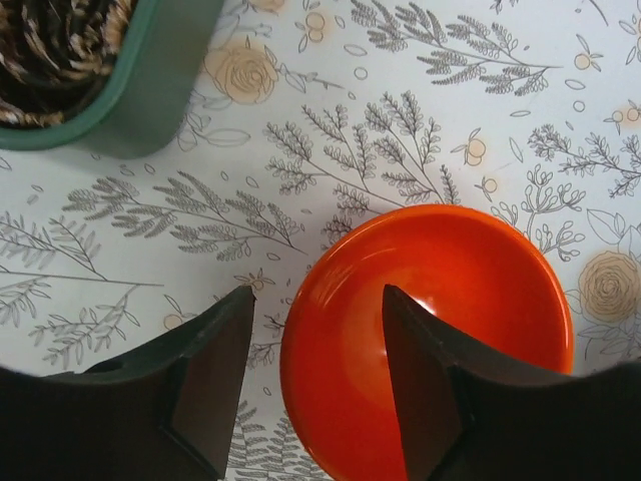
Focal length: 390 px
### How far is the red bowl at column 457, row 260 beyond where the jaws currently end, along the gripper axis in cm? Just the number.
1.9

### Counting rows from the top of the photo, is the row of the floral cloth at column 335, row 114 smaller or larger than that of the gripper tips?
smaller

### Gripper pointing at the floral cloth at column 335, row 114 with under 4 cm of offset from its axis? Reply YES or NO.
YES

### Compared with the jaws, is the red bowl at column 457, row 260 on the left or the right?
right

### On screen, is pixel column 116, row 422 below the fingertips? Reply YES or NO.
YES

